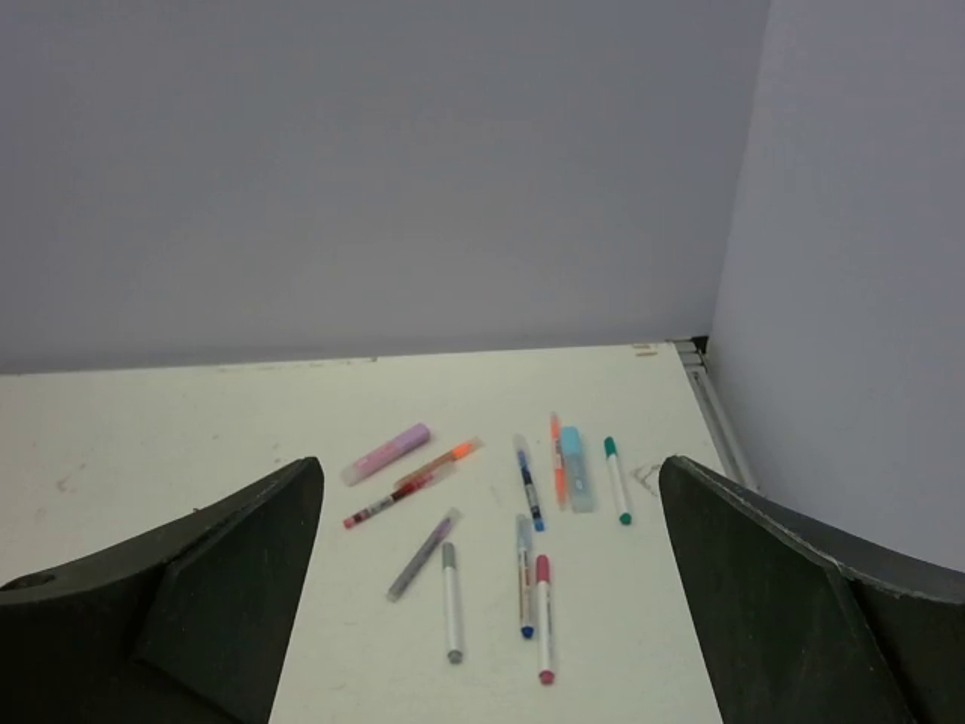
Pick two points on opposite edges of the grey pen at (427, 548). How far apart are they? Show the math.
Physical span ≈ 11.8 cm
Edges: (389, 600), (456, 510)
Apparent span = √((456 - 389)² + (600 - 510)²) = 112 px
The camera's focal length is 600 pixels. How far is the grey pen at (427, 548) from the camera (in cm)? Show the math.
Distance from the camera = focal length · physical span / apparent span = 600 · 11.8 / 112 = 63.2 cm
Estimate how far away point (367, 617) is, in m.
0.56
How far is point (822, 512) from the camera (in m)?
0.56
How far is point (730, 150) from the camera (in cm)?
72.5
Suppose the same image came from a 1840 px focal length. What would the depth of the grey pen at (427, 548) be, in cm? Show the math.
Distance from the camera = focal length · physical span / apparent span = 1840 · 11.8 / 112 = 193.9 cm
